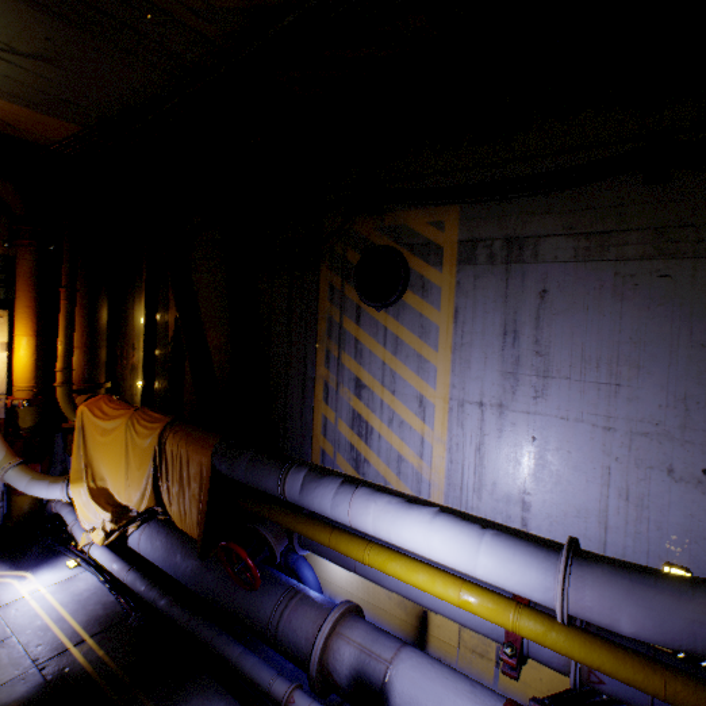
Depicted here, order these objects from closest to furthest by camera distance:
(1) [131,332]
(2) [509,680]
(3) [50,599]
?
(2) [509,680], (3) [50,599], (1) [131,332]

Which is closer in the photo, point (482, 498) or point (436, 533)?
point (436, 533)

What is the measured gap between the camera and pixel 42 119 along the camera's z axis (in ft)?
21.5

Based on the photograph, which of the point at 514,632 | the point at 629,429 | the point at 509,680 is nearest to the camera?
the point at 514,632

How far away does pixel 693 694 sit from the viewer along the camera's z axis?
3.23 metres

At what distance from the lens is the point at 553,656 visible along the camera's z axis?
4.05 metres

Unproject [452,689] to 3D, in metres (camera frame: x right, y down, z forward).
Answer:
(0.92, 3.15, 4.33)

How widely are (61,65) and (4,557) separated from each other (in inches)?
296

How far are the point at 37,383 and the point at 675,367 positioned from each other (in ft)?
32.0

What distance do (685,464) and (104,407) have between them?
8.31 metres

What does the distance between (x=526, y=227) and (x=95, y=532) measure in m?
7.83

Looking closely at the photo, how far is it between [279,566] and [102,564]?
9.27 ft

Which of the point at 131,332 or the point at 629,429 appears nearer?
the point at 629,429

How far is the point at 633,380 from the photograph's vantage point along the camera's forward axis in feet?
13.8

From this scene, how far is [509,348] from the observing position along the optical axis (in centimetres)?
483

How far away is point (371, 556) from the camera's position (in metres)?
4.69

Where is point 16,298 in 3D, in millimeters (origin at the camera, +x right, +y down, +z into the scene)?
(-6263, -1036, 7764)

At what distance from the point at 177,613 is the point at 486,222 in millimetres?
6223

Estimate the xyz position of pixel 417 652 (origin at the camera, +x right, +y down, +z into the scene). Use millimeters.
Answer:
(657, 3097, 4751)

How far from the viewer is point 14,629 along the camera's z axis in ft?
18.5

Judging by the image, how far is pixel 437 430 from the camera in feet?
17.6

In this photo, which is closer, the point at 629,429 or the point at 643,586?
the point at 643,586

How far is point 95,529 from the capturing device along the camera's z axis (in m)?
7.31
